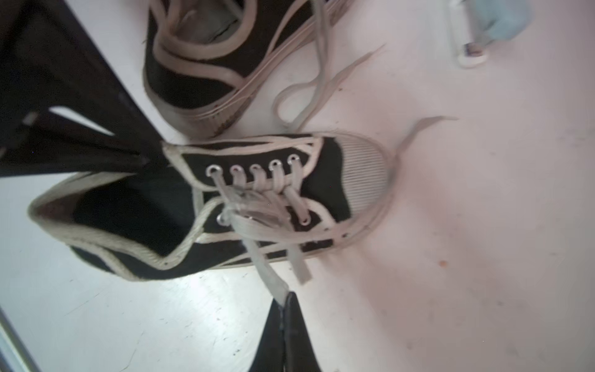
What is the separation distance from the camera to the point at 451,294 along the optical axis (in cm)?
20.1

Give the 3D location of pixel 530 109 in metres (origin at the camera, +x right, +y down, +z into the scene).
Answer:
(0.268, -0.078, 0.230)

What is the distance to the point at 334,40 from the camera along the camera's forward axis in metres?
0.221

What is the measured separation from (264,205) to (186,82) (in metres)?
0.100

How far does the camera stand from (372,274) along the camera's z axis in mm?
198

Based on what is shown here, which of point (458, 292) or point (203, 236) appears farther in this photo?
point (458, 292)

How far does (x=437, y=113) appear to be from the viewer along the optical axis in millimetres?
221

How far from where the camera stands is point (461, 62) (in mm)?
230

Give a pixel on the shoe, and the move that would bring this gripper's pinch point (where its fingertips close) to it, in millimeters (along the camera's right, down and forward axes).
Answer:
(322,180), offset (28, -55, 82)

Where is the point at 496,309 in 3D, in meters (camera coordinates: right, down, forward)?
(0.203, 0.112, 0.203)

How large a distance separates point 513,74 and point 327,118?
0.729 ft

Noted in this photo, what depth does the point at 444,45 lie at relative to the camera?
0.231 m

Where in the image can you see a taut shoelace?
[260, 261]

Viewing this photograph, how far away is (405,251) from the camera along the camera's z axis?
20.2cm

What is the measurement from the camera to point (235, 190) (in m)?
0.142

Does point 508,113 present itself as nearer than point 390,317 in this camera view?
No

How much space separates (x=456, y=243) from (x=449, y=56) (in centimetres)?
18.8

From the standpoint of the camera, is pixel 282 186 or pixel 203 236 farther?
pixel 282 186

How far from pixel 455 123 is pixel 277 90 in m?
0.191
